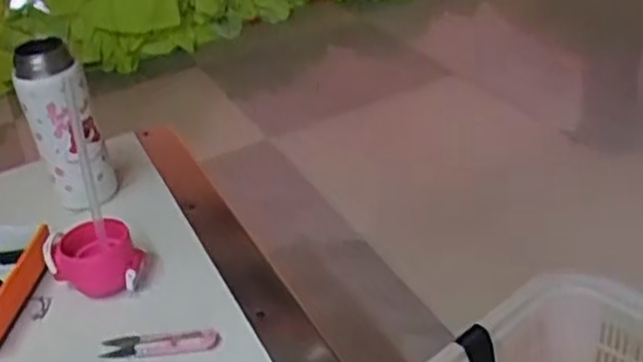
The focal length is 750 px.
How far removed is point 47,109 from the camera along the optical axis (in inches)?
29.70

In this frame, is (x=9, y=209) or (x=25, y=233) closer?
(x=25, y=233)

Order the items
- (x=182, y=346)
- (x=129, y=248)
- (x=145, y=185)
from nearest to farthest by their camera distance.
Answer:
1. (x=182, y=346)
2. (x=129, y=248)
3. (x=145, y=185)

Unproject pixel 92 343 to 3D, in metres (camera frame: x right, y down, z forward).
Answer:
(-0.199, 0.141, 0.648)

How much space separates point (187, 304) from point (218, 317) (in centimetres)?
4.1

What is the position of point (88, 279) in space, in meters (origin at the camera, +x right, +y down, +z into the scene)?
(-0.214, 0.091, 0.686)

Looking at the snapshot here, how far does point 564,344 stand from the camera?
1.299m

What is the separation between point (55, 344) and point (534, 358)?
901mm

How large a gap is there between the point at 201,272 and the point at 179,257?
32 millimetres

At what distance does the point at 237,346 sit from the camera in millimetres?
621

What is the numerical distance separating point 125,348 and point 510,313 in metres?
0.769

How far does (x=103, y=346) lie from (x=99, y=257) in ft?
0.286

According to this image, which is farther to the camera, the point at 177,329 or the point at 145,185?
the point at 145,185

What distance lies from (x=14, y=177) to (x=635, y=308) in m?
0.950

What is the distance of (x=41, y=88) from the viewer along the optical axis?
0.743 metres

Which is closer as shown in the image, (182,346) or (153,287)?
(182,346)

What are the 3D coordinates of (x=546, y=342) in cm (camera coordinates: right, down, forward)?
(38.7, 27.8, 128.8)

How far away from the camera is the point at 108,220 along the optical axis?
2.317 feet

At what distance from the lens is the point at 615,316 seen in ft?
3.954

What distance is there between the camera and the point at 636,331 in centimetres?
120.2

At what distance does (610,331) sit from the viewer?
4.101ft

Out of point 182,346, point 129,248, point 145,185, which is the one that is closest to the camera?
point 182,346

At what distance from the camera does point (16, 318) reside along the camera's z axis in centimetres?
67.0
